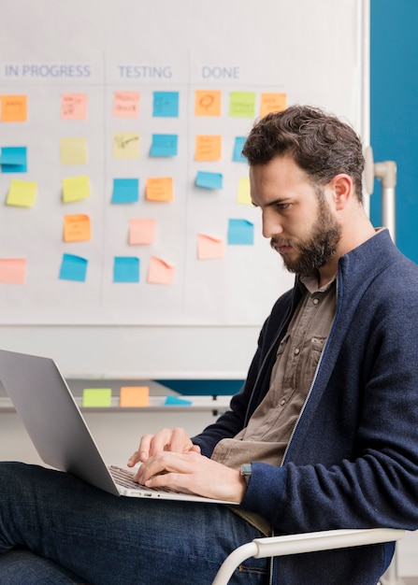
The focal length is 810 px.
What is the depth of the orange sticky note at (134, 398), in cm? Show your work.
Opposite edges: (119, 396), (149, 396)
True size ≈ 8.5 cm
Size in pixels = 149 - 119 = 30 px
Distance = focal length · true size / size in pixels = 810 · 8.5 / 30 = 229.5 cm
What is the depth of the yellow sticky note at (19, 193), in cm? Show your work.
Opposite edges: (7, 193), (36, 193)
True size ≈ 8.3 cm
Size in pixels = 36 - 7 = 29 px
Distance = focal length · true size / size in pixels = 810 · 8.3 / 29 = 231.8 cm
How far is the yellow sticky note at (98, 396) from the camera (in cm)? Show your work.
Opposite edges: (82, 398), (111, 398)
True size ≈ 8.4 cm
Size in pixels = 111 - 82 = 29 px
Distance = focal length · true size / size in pixels = 810 · 8.4 / 29 = 234.6 cm
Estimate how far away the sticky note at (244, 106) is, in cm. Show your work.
Opposite edges: (229, 104), (255, 104)
True size ≈ 7.5 cm
Size in pixels = 255 - 229 = 26 px
Distance = focal length · true size / size in pixels = 810 · 7.5 / 26 = 233.7 cm
